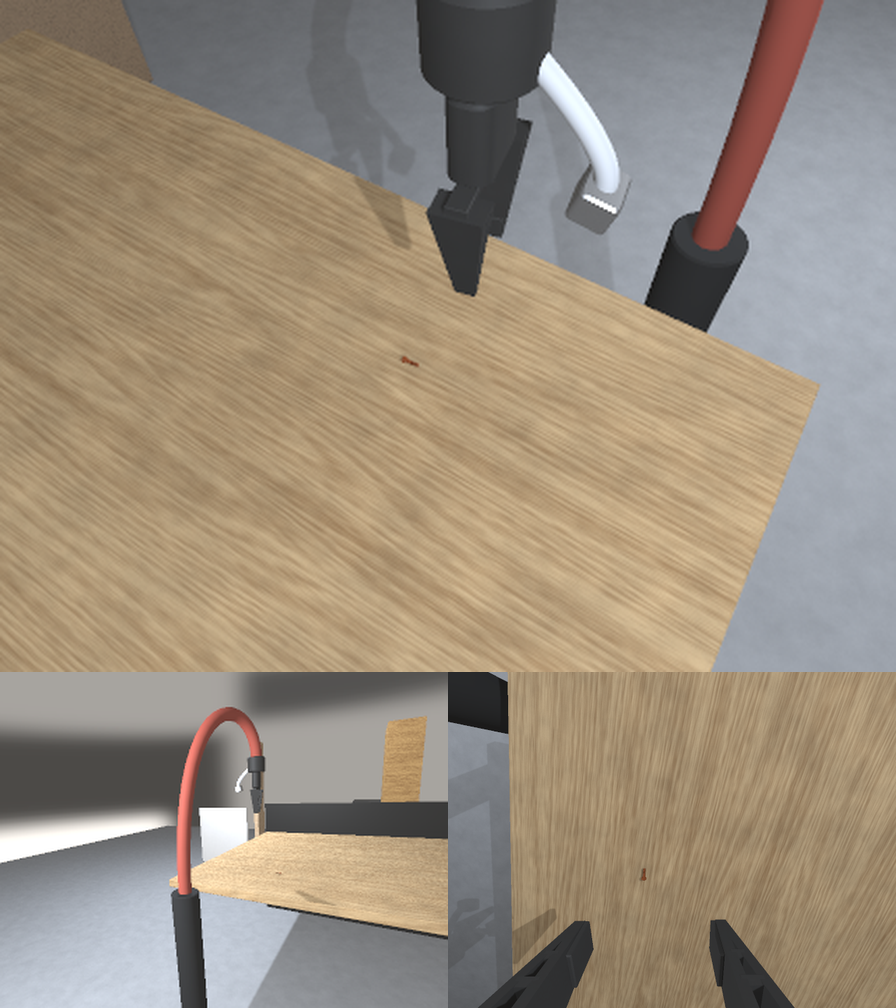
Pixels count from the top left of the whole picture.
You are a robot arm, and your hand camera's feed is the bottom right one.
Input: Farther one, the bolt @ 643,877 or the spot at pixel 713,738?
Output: The bolt @ 643,877.
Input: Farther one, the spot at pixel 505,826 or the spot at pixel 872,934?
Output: The spot at pixel 505,826.
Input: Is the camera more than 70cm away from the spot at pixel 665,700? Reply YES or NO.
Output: NO.
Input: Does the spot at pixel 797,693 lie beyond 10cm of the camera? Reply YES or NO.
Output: YES.
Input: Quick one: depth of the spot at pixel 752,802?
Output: 31.5cm.
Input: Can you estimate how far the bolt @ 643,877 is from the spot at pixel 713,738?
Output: 21.8cm.
